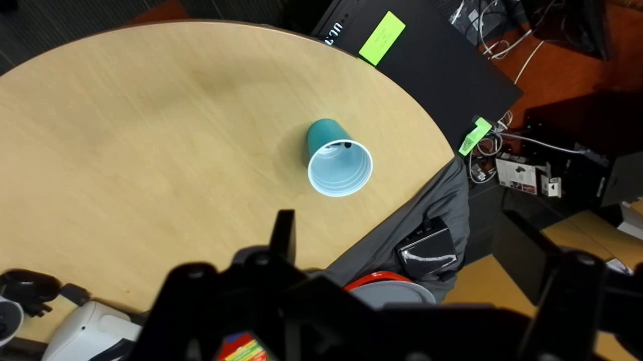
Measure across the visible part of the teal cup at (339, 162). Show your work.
True size: about 11.9 cm
Opposite edges: (338, 124), (341, 196)
Size in pixels = sqrt((341 - 338)^2 + (196 - 124)^2) = 72 px
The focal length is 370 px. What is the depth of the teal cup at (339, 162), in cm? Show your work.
Distance from the camera = focal length * true size / size in pixels = 370 * 11.9 / 72 = 61.2 cm
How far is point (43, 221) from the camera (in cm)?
60.2
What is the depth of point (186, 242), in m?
0.693
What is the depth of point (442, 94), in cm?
90.5
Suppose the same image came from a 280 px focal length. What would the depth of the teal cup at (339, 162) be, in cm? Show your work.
Distance from the camera = focal length * true size / size in pixels = 280 * 11.9 / 72 = 46.3 cm
